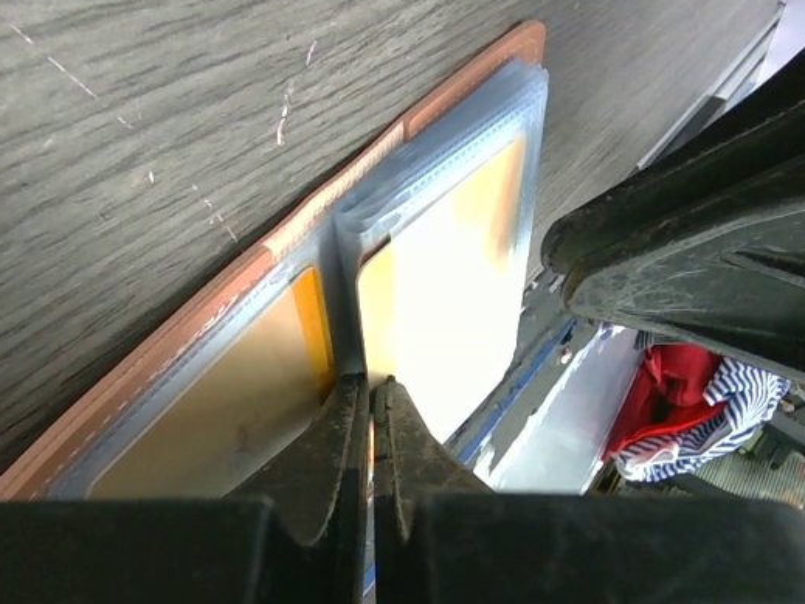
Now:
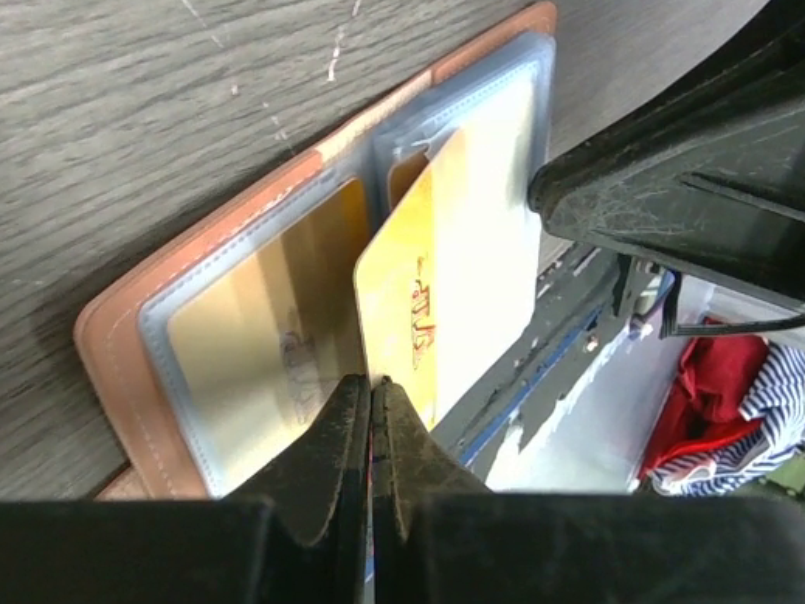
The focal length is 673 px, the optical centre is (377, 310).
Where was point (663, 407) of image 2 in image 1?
[628, 391]
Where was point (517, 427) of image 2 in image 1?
[488, 451]
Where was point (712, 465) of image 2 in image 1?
[676, 447]
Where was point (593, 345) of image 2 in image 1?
[566, 357]
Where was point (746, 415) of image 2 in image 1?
[710, 400]
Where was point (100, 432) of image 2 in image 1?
out of view
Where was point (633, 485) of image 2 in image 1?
[597, 466]
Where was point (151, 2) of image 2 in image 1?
[23, 87]
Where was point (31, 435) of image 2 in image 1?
out of view
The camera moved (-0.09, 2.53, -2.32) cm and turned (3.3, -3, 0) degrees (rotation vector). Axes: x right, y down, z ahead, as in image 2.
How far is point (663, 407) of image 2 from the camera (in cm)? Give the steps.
Match in image 1: (628, 391)
Lens distortion: small
Without the rotation = (628, 391) rotated by (-3.3, 3, 0) degrees = (671, 433)
Disparity in y = 433 - 407 = 26 px
Pixels from centre = 433 - 310 = 123 px
Depth = (focal length × move down - pixels from centre × move ahead) / disparity = (673 × 2.53 - 123 × (-2.32)) / 26 = (1702.69 - (-285.36)) / 26 = 1988.05 / 26 = 76.5 cm
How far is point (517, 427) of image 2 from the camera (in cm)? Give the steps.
Match in image 1: (488, 451)
Lens distortion: small
Without the rotation = (488, 451) rotated by (-3.3, 3, 0) degrees = (526, 494)
Disparity in y = 494 - 427 = 67 px
Pixels from centre = 494 - 310 = 184 px
Depth = (focal length × move down - pixels from centre × move ahead) / disparity = (673 × 2.53 - 184 × (-2.32)) / 67 = (1702.69 - (-426.88)) / 67 = 2129.57 / 67 = 31.8 cm
